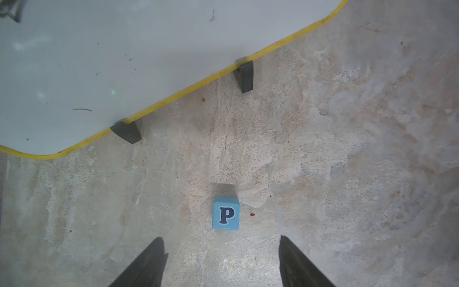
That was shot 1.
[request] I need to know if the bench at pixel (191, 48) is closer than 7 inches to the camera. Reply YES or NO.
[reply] YES
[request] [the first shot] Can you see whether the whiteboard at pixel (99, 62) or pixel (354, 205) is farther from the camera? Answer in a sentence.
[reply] Checking the whiteboard at pixel (99, 62) against pixel (354, 205), the farther from the camera turns out to be pixel (354, 205).
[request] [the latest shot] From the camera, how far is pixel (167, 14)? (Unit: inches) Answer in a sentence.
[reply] Pixel (167, 14) appears at a camera distance of 4.3 inches.
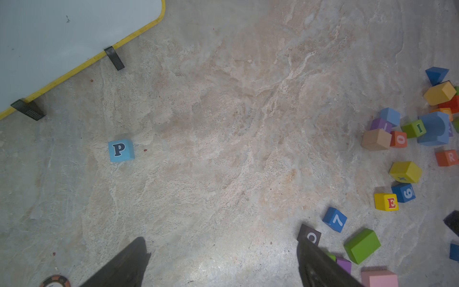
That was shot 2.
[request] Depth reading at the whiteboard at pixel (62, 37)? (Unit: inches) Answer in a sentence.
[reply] The whiteboard at pixel (62, 37) appears at a camera distance of 8.4 inches.
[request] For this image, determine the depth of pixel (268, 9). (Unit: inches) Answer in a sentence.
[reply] The camera depth at pixel (268, 9) is 12.7 inches.
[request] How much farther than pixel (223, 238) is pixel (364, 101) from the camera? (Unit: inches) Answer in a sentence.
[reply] Relative to pixel (223, 238), pixel (364, 101) is further back by 2.8 inches.
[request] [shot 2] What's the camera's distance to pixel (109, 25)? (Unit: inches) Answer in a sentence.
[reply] Pixel (109, 25) sits 9.3 inches from the camera.
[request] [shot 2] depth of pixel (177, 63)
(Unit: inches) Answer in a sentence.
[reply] Seen from the camera, pixel (177, 63) lies at a depth of 11.1 inches.
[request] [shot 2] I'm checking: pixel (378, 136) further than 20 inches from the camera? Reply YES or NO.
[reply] NO
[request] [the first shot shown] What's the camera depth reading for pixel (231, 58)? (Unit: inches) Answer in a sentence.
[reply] From the lens, pixel (231, 58) is about 6.0 inches away.
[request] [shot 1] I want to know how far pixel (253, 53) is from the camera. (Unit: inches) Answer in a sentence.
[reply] By my estimate, pixel (253, 53) is 6.2 inches from the camera.
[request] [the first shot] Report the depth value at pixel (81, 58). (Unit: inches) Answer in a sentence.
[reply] By my estimate, pixel (81, 58) is 4.3 inches from the camera.
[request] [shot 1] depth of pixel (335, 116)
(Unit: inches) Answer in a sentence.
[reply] By my estimate, pixel (335, 116) is 7.1 inches from the camera.
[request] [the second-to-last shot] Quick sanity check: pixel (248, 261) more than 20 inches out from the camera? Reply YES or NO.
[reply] NO
